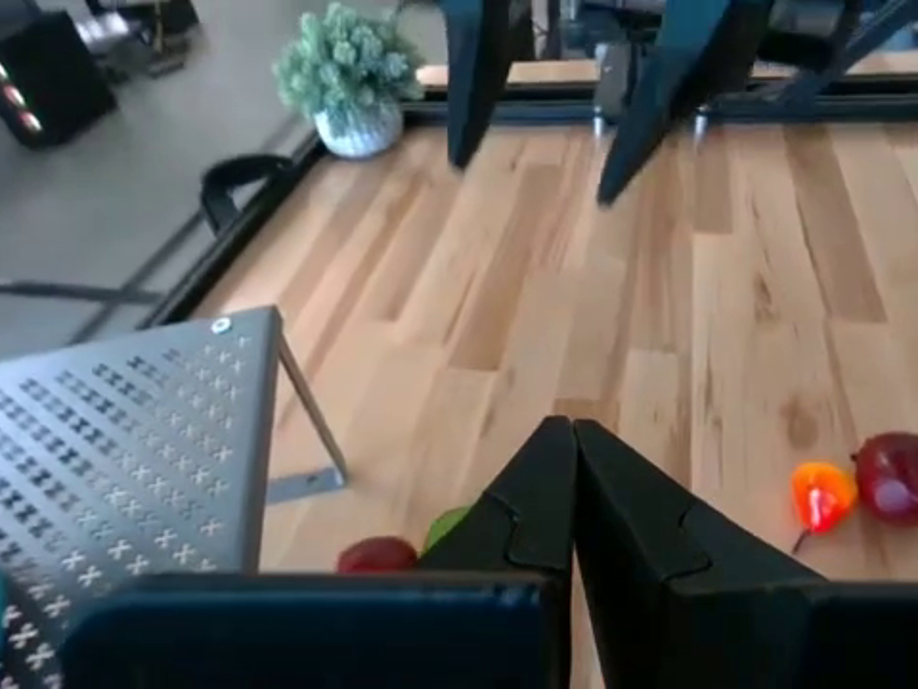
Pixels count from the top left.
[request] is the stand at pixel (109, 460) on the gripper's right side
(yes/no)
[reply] no
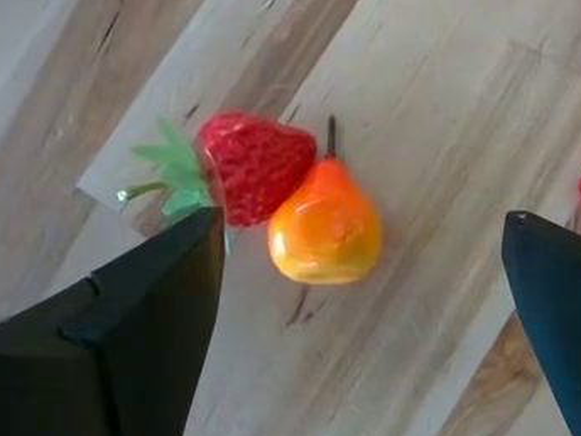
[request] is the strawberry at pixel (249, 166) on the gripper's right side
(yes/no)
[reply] no
